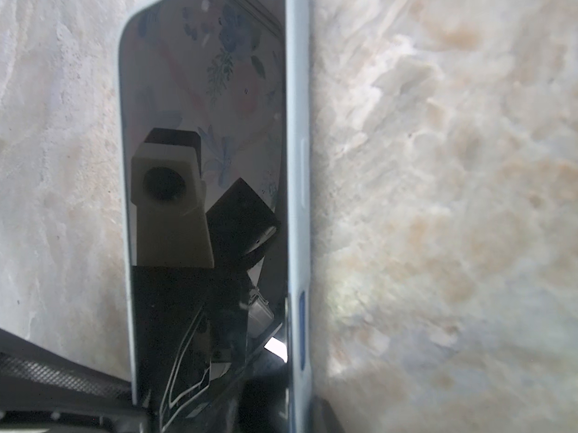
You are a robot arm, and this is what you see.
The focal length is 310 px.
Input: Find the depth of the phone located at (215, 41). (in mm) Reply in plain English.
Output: I'd say 93 millimetres.
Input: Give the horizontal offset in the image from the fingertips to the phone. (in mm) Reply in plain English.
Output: Roughly 16 millimetres left for the phone.
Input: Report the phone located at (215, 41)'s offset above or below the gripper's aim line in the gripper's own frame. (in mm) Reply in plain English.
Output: You'd move 95 millimetres up.
